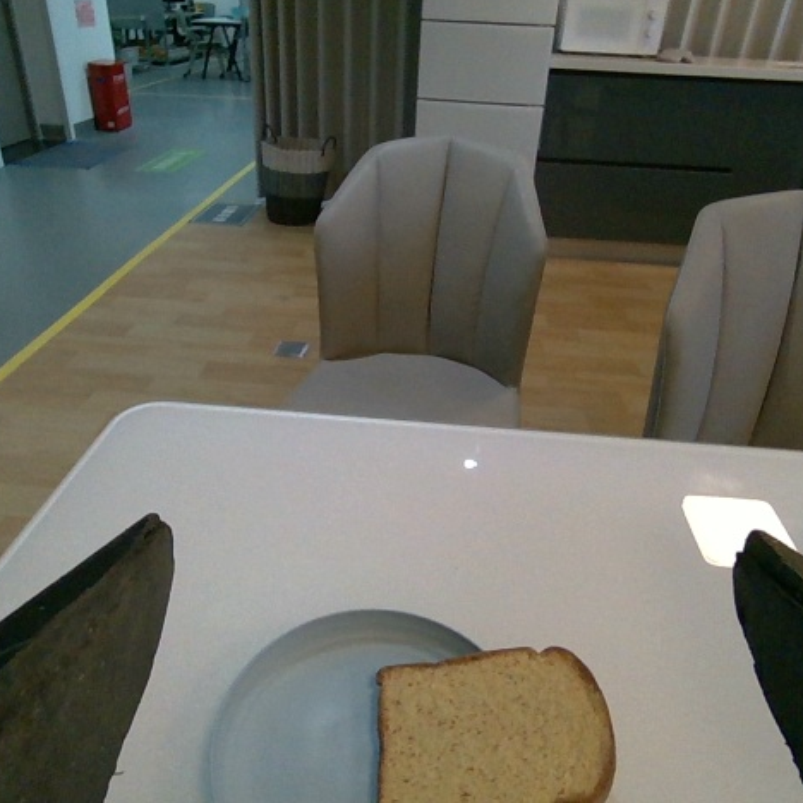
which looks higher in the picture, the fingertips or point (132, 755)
the fingertips
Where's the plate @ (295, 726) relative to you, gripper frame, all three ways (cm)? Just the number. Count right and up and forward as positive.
[-6.9, -33.9, +20.3]
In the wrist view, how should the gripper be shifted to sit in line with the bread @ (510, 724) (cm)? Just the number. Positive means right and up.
[+6.7, -31.3]
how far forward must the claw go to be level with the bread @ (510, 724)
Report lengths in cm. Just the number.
18.5
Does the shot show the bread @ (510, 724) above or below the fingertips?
below
